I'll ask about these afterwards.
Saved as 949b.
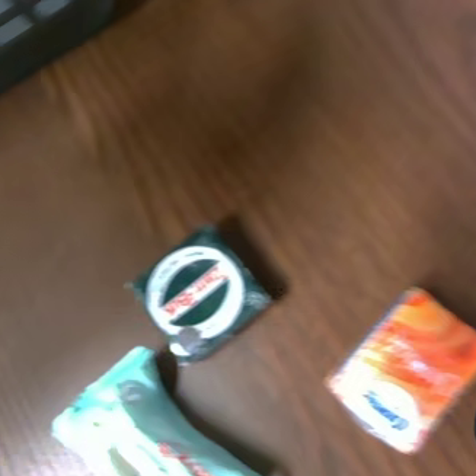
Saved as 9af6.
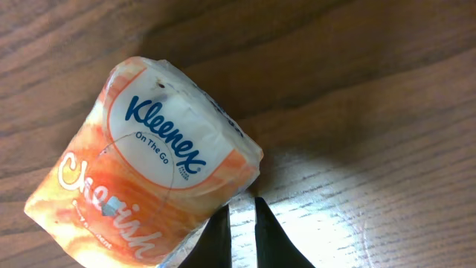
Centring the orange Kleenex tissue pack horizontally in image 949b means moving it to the left.
